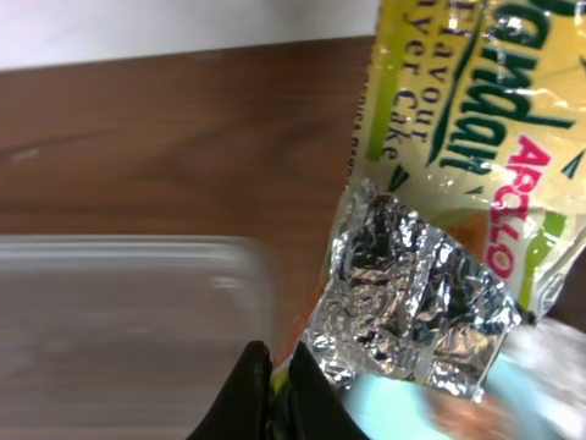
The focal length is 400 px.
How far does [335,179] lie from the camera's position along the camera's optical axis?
1.045 ft

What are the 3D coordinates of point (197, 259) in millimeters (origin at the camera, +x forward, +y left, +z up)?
(302, 74, -30)

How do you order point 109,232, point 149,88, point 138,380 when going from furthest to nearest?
1. point 149,88
2. point 109,232
3. point 138,380

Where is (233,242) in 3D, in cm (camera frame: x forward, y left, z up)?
(30.7, 4.6, -1.8)

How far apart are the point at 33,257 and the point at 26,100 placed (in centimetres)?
13.7

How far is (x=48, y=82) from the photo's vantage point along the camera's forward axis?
13.09 inches

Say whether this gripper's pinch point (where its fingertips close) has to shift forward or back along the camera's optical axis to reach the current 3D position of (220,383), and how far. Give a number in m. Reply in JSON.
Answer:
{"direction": "forward", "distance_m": 0.190}

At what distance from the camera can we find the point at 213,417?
0.060m

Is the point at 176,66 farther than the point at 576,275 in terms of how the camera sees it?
Yes

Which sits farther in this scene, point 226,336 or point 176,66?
point 176,66

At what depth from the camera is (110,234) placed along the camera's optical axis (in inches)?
12.10

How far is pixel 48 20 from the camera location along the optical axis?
0.933 ft

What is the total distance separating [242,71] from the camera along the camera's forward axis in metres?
0.336

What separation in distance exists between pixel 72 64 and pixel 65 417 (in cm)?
28.7

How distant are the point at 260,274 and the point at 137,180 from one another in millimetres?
126

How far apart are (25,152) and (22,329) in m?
0.144

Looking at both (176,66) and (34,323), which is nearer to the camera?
(34,323)

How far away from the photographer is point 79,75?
33.4cm

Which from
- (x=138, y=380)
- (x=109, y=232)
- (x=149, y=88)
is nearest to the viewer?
(x=138, y=380)

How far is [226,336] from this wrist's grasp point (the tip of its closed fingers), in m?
0.208

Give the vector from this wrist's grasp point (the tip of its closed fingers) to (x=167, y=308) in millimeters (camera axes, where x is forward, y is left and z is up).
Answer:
(199, 89, -33)

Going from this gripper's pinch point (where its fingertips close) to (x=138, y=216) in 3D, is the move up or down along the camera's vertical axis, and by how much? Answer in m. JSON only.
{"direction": "up", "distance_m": 0.036}

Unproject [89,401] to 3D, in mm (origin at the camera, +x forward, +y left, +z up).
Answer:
(281, 149, -133)

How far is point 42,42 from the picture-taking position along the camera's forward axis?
0.307 meters

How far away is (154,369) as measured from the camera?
0.286 meters

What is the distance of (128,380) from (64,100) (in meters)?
0.237

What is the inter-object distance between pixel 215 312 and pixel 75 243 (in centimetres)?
12.4
